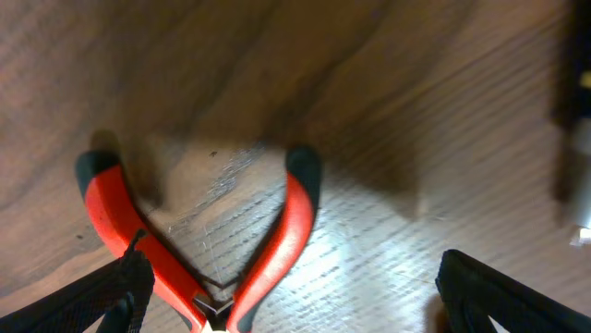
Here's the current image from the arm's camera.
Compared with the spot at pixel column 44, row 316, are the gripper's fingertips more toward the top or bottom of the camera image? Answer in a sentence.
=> The gripper's fingertips are nearer the top of the camera image than the spot at pixel column 44, row 316.
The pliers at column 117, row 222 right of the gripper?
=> no
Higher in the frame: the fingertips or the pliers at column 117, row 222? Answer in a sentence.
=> The pliers at column 117, row 222 is higher in the frame.
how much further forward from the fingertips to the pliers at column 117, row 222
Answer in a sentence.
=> Ignoring sideways offset, the pliers at column 117, row 222 is ahead of the fingertips along the tool axis by 1.8 cm.
